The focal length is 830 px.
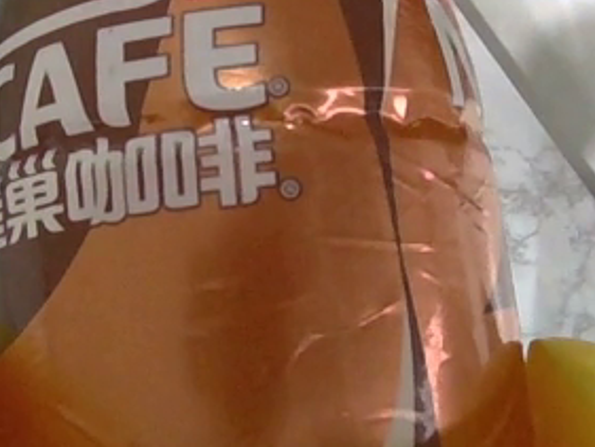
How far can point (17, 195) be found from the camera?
81 millimetres

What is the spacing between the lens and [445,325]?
0.259ft

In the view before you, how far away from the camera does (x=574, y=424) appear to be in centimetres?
8.3

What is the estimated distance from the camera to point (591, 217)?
68.7 centimetres

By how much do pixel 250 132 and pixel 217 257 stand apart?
11 millimetres

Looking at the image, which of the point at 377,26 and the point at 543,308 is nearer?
the point at 377,26

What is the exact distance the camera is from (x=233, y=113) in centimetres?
7.4

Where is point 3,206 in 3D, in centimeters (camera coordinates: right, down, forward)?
(-3.0, -0.2, 8.3)

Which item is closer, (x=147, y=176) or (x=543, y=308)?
(x=147, y=176)

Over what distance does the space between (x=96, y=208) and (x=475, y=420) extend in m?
0.040

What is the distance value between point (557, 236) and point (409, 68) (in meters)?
0.597

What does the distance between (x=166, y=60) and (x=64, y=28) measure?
0.012m

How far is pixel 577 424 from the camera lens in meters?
0.083

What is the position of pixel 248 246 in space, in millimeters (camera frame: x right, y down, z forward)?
(-4, 2, 73)

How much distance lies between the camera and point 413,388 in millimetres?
76

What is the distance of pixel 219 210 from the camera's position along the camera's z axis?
74 millimetres

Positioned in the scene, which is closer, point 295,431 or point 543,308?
point 295,431

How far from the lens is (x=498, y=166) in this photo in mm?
646

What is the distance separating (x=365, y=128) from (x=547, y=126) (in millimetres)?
692

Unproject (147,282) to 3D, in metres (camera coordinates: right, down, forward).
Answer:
(-0.013, 0.005, 0.074)

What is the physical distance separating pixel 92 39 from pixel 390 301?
3.7 cm
